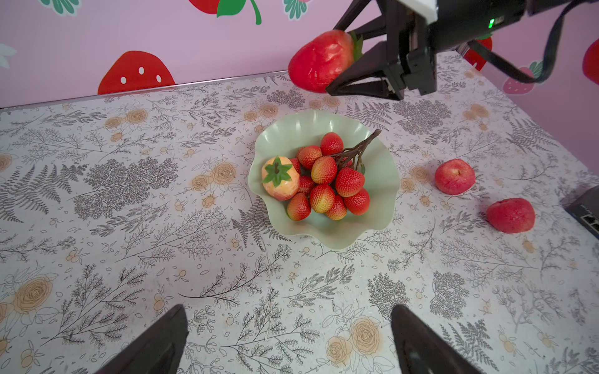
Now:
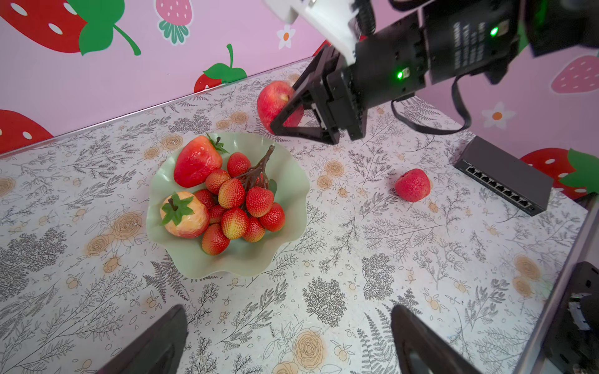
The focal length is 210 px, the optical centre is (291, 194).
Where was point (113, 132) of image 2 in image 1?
[222, 91]
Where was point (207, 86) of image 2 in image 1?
hidden
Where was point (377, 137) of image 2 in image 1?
[474, 153]
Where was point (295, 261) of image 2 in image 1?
[365, 251]
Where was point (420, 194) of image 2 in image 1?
[519, 226]
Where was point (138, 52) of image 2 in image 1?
[259, 22]
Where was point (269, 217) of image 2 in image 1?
[356, 199]
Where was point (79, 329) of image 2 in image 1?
[180, 245]
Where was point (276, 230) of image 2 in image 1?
[359, 214]
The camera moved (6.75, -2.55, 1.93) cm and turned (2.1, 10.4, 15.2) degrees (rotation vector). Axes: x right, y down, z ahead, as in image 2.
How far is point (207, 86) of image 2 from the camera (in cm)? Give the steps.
Same point in image 1: hidden, so can't triangulate
Estimated depth ≈ 52.4 cm
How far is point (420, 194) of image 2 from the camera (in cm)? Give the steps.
Same point in image 1: (519, 226)
Lens distortion: small
Corrected for the turn = (519, 226) rotated by (-2.1, -10.4, -15.2) degrees = (451, 181)
Shift in x = 451 - 420 = 31 px
Pixels from centre = 451 - 291 = 160 px
Depth = (focal length · move right - pixels from centre · move ahead) / shift = (210 · 6.75 - 160 · 1.93) / 31 = (1417.5 - 308.8) / 31 = 1108.7 / 31 = 35.8 cm
